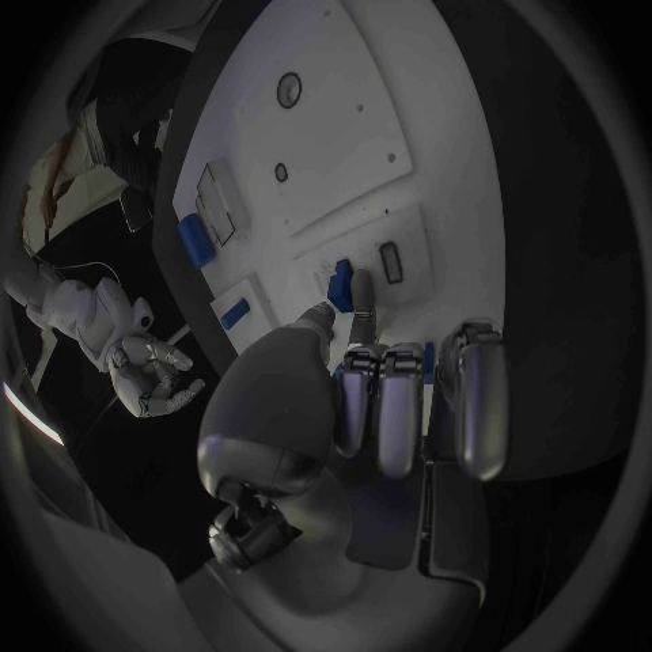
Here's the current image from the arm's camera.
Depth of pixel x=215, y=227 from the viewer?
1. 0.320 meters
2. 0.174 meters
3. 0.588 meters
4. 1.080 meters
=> 2.
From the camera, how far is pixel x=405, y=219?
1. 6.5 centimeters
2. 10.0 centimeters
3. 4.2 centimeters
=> 2.
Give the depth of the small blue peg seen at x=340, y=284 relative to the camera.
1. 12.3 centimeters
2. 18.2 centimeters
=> 1.
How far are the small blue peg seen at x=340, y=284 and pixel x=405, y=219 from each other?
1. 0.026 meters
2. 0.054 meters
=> 2.
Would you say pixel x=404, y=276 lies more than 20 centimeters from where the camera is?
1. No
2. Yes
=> 1.
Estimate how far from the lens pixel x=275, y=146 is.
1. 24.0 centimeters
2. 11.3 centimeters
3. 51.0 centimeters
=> 2.
